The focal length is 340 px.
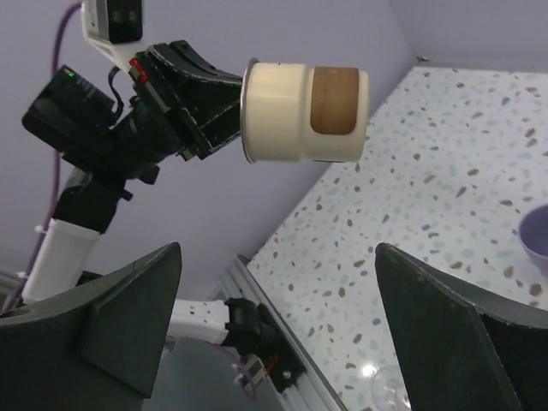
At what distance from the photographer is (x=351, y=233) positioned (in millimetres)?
730

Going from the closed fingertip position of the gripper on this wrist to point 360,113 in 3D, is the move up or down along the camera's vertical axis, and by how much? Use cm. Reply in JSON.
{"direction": "up", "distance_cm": 8.0}

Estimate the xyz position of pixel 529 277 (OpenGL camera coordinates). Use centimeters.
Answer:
(35.7, -9.6, -47.7)

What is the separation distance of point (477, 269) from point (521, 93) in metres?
0.372

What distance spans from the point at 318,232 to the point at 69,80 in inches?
23.41

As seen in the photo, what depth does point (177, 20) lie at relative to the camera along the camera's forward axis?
640 millimetres

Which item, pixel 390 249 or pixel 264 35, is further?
pixel 264 35

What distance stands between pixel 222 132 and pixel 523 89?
2.135ft

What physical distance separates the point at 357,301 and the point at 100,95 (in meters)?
0.529

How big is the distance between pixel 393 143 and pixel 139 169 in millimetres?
615

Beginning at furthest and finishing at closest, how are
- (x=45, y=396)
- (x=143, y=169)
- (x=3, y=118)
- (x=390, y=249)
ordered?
(x=3, y=118) > (x=143, y=169) > (x=390, y=249) > (x=45, y=396)

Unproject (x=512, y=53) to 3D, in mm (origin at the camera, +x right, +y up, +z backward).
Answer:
(479, 325, -688)

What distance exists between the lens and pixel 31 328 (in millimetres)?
60

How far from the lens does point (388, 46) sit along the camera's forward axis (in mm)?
875

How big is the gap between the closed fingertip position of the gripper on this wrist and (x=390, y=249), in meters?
0.048

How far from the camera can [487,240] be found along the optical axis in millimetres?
542

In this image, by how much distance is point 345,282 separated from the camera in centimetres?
67.3

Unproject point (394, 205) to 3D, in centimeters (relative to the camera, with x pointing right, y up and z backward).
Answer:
(23.5, 1.2, -69.8)

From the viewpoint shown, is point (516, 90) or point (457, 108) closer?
point (516, 90)

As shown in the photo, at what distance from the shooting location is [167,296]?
13.0 cm

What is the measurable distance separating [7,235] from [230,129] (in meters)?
0.629

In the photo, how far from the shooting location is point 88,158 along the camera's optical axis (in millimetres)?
335

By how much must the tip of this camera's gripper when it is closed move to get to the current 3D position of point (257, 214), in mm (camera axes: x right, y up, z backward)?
(-61, 8, -754)

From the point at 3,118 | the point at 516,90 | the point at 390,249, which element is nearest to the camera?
the point at 390,249

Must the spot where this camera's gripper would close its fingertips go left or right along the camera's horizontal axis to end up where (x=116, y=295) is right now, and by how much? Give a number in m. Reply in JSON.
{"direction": "left", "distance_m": 0.043}

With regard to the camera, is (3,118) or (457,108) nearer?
(3,118)

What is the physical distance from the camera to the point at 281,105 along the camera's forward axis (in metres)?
0.214
